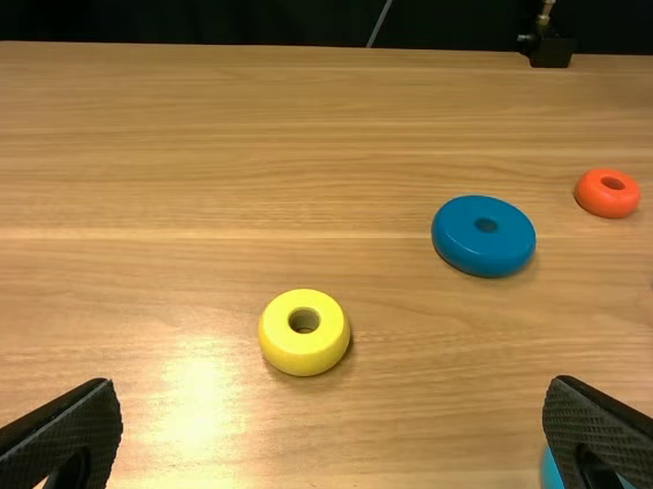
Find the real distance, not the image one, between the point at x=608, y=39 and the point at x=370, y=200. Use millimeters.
482

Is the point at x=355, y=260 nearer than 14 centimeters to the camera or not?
No.

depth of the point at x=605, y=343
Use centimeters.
25.1

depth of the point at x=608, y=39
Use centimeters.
58.8

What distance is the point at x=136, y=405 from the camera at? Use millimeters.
216

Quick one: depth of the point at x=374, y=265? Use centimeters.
29.1

